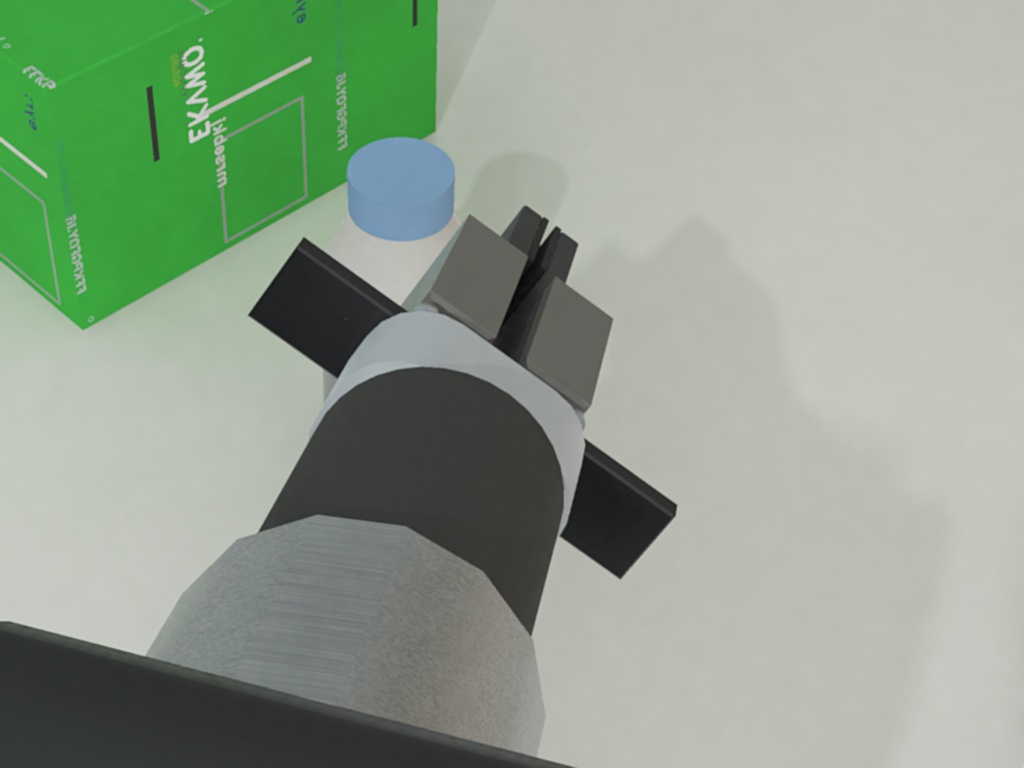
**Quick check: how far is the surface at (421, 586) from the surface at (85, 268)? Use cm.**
41.7 cm

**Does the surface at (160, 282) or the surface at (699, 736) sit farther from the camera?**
the surface at (160, 282)

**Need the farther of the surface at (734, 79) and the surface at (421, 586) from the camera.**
the surface at (734, 79)

